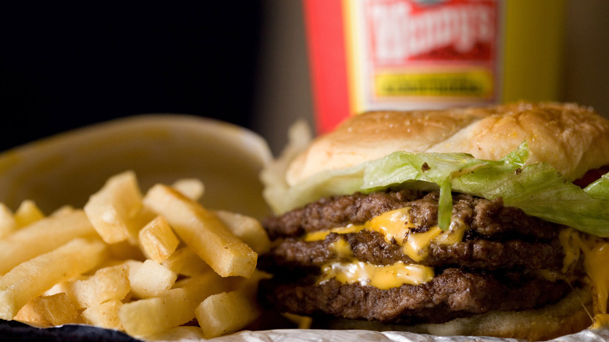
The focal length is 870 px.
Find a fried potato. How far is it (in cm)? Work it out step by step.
Pixel: (202, 232)
Endpoints: (150, 189), (251, 272)
Size in pixels = √((251 - 150)² + (272 - 189)²) = 131 px
Physical size ≈ 4.6 cm
Depth = focal length × physical size / size in pixels = 870 × 4.6 / 131 = 30.5 cm
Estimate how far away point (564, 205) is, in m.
0.286
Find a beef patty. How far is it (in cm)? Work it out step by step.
Pixel: (458, 267)
Endpoints: (259, 260), (561, 260)
Size in pixels = 561 - 259 = 302 px
Physical size ≈ 10.0 cm
Depth = focal length × physical size / size in pixels = 870 × 10.0 / 302 = 28.8 cm
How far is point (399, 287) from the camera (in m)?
0.287
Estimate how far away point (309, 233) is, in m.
0.320
